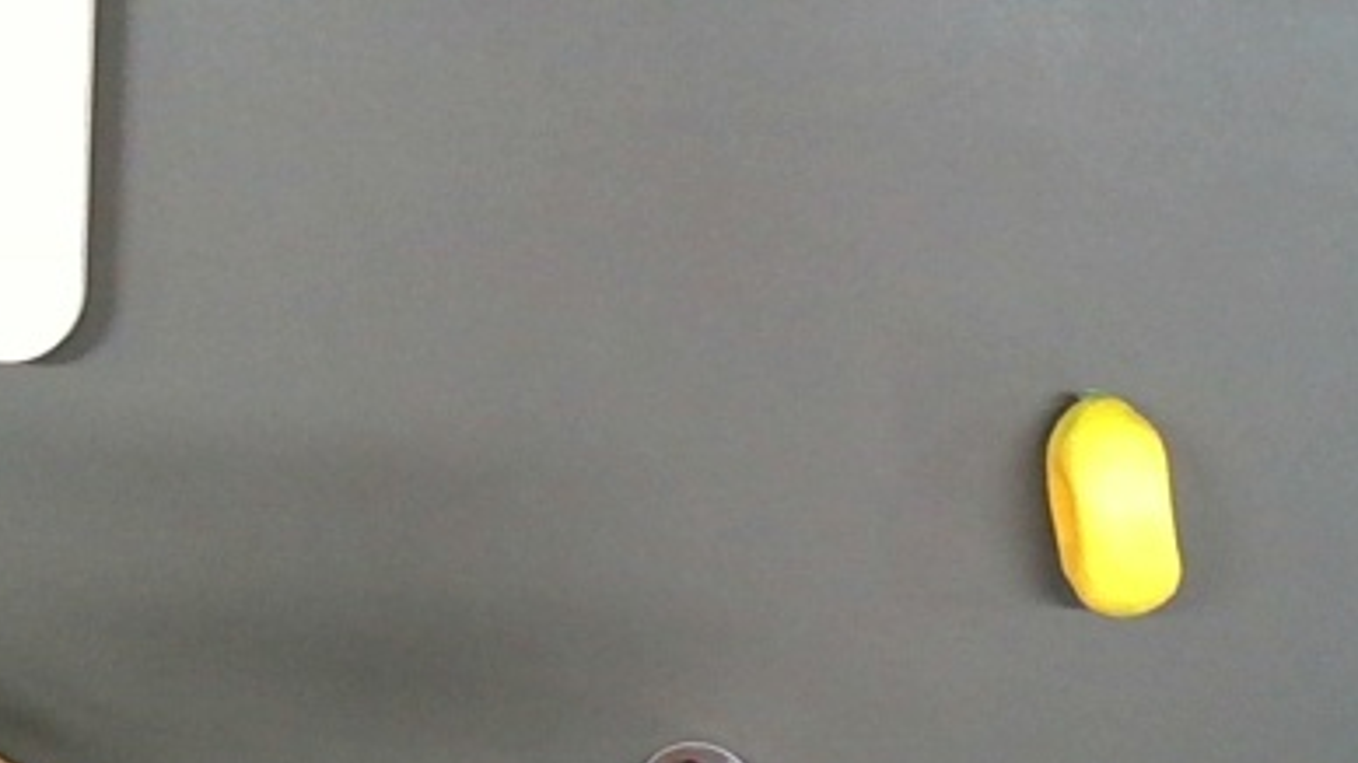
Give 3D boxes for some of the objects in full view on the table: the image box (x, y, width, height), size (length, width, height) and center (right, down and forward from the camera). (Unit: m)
yellow mango: [1046, 392, 137, 224]; [0.079, 0.043, 0.050]; [0.164, 0.044, 0.521] m

